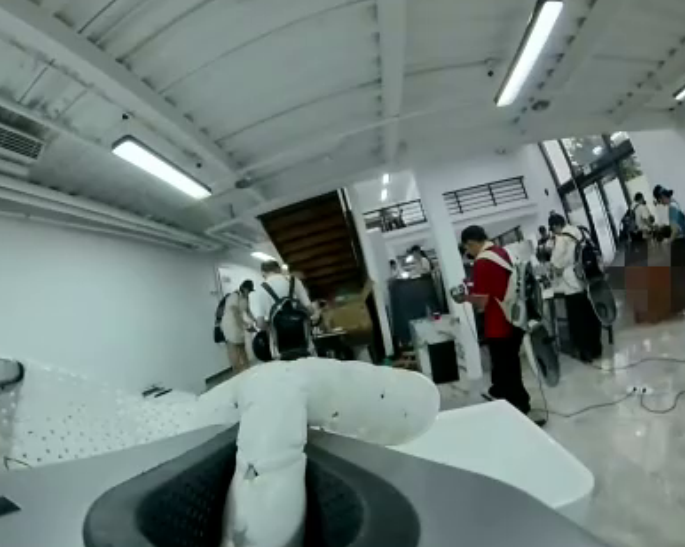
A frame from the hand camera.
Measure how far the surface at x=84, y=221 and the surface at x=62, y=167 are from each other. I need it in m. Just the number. 0.62
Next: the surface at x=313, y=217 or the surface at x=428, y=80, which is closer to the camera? surface at x=428, y=80
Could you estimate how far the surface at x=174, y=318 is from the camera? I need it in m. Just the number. 3.20
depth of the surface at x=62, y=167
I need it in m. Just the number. 1.49
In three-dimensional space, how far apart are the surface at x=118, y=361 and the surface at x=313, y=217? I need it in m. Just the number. 3.32
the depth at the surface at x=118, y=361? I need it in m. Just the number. 2.10
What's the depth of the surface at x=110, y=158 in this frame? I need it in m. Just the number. 1.73
